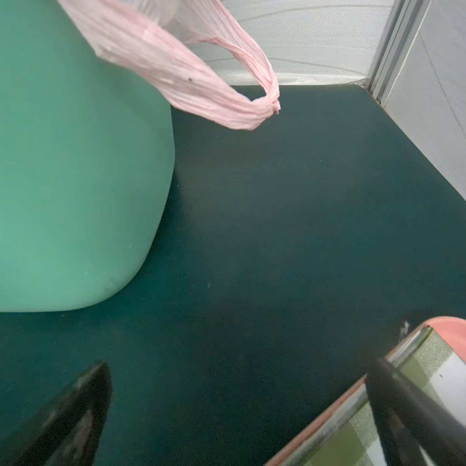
Input: Quick question: if the gripper goes left, does it move away from the mint-green bin at x=15, y=148? (Y/N)
Output: N
Input: Going from the mint-green bin at x=15, y=148 to the pink bag at x=127, y=37, what are the camera-frame left/right, up/down and forward/back distances?
Output: 43mm right; 30mm up; 9mm back
